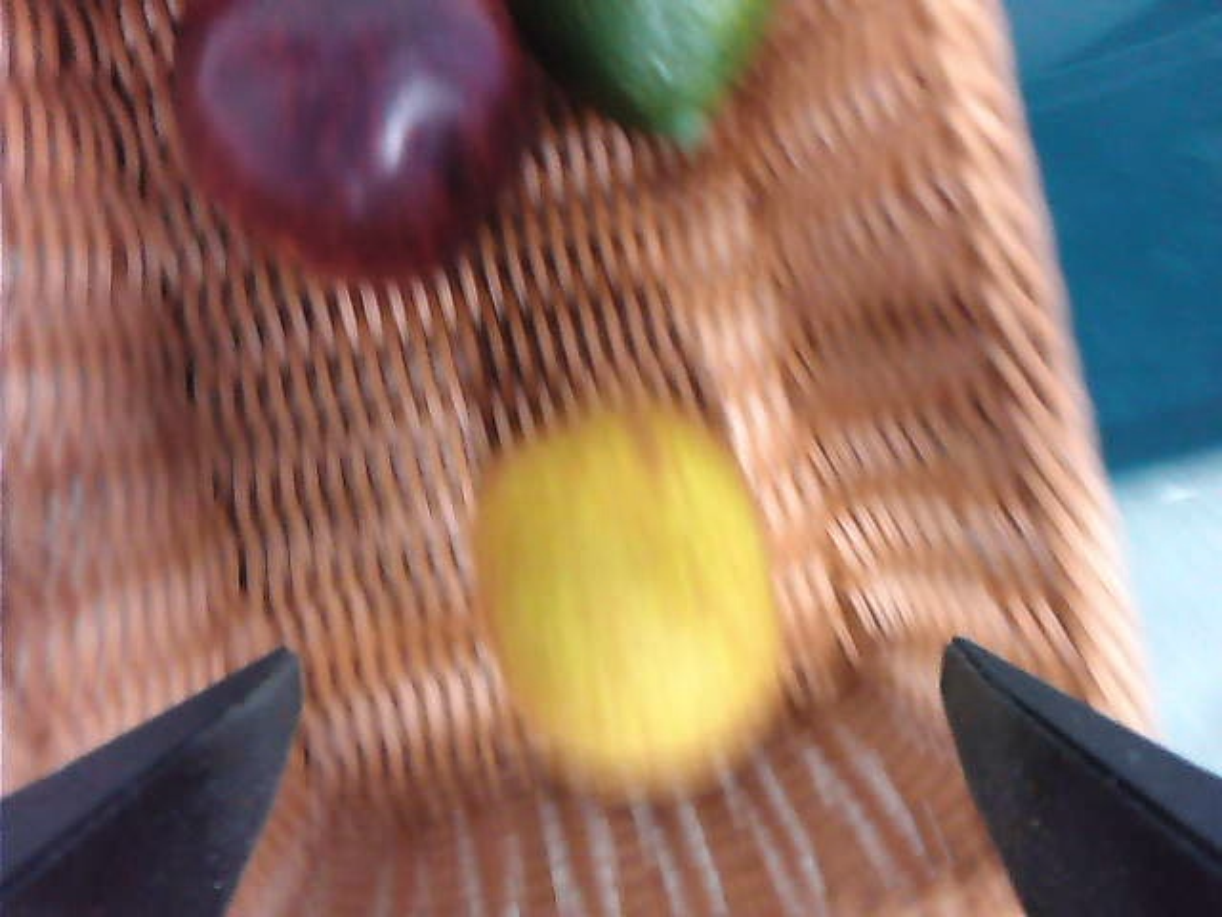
What's the range from the camera to the dark red-purple fruit located at [354, 125] in centimeters?
=> 13.8 cm.
How wide is the golden oval fruit located at [629, 595], so I know how far to open the claw in centimeters?
=> 5.5 cm.
If you measured straight from the dark red-purple fruit located at [354, 125] to the golden oval fruit located at [629, 595] with a ruler, what would you get in centimeters?
=> 9.0 cm.
